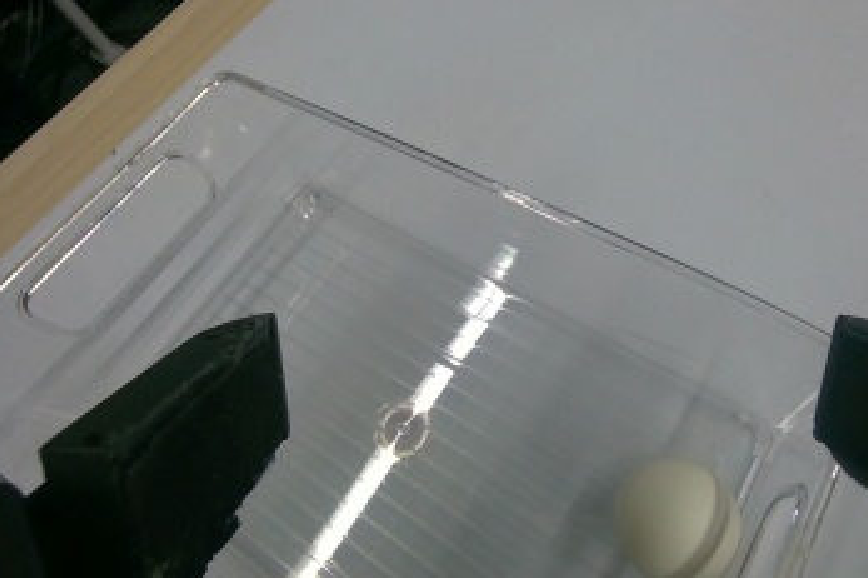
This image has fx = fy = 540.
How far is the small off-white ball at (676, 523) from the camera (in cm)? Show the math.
Physical size ≈ 3.8 cm
Opposite edges: (635, 565), (720, 480)
Apparent size = √((720 − 635)² + (565 − 480)²) = 120 px
Depth = focal length × physical size / apparent size = 540 × 3.8 / 120 = 17.1 cm
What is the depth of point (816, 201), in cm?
24.9
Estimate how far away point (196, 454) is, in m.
0.064
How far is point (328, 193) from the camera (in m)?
0.284
